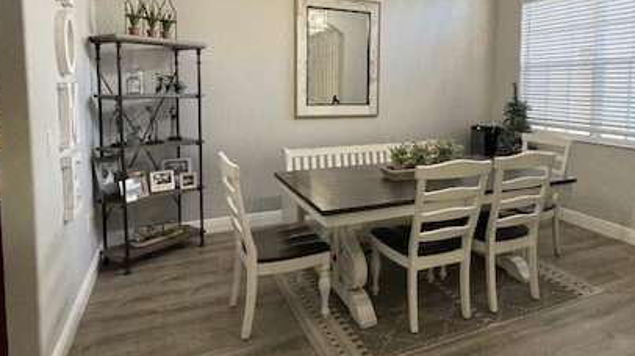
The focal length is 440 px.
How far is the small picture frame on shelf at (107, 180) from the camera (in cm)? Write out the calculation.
Edges: (106, 155), (108, 201)
True size ~ 33.4 cm
Size in the image = sqrt((108 - 106)**2 + (201 - 155)**2) = 46 px
Distance = focal length * true size / size in the image = 440 * 33.4 / 46 = 319.5 cm
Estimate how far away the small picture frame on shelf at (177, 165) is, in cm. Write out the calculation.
Edges: (161, 167), (192, 164)
True size ~ 26.3 cm
Size in the image = sqrt((192 - 161)**2 + (167 - 164)**2) = 31 px
Distance = focal length * true size / size in the image = 440 * 26.3 / 31 = 373.3 cm
